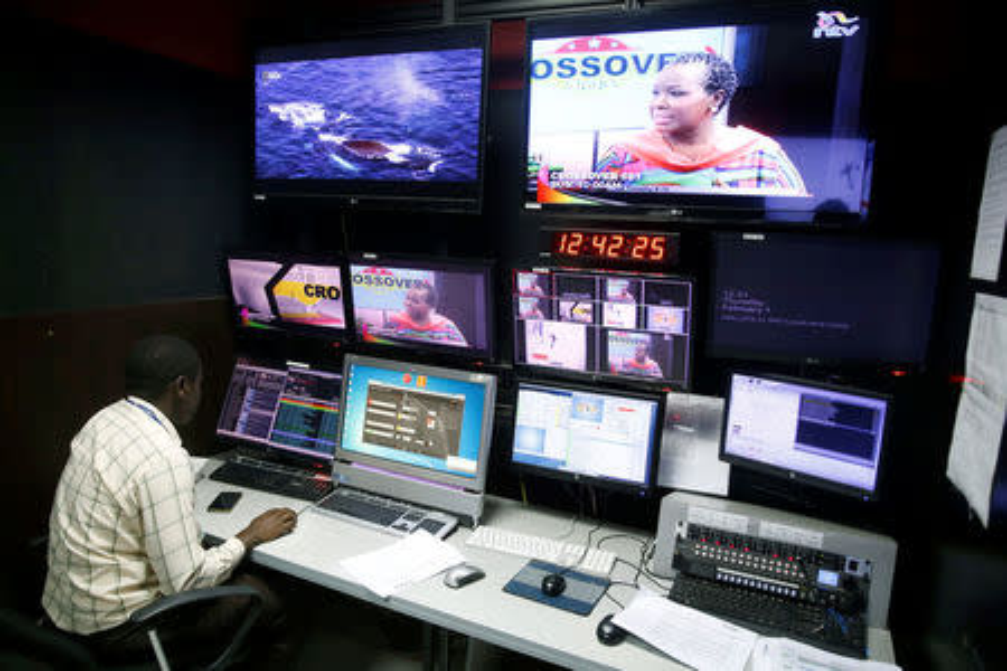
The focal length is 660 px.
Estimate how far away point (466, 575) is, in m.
1.988
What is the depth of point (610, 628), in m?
1.725
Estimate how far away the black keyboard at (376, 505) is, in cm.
243.0
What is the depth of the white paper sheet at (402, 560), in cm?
207.1
